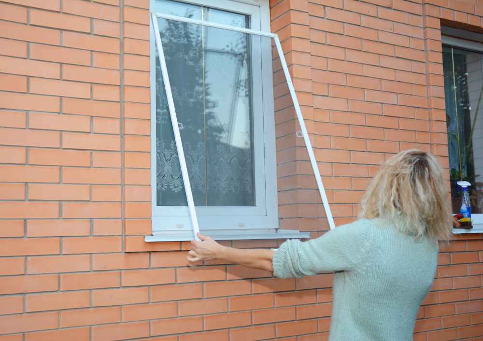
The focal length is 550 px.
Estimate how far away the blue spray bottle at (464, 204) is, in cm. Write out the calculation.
Endpoints: (463, 180), (465, 228)
Physical size ~ 36.6 cm
Apparent size = sqrt((465 - 463)**2 + (228 - 180)**2) = 48 px
Distance = focal length * physical size / apparent size = 550 * 36.6 / 48 = 419.4 cm
